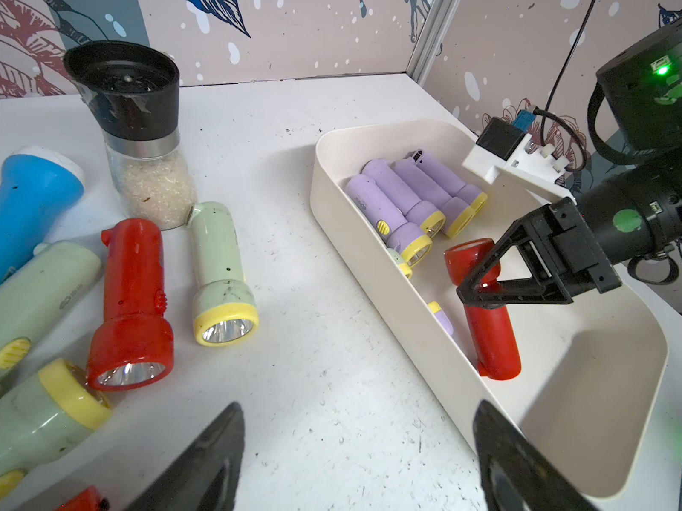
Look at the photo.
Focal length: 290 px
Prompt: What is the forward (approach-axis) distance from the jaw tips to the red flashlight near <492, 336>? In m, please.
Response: 0.132 meters more.

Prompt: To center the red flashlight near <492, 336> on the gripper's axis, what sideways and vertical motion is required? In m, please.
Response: It's 0.120 meters right and 0.091 meters down in the gripper's frame.

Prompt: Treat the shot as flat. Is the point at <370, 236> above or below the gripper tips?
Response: The point at <370, 236> appears above the gripper tips in the shot.

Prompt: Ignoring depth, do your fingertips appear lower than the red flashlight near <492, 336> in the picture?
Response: Yes.

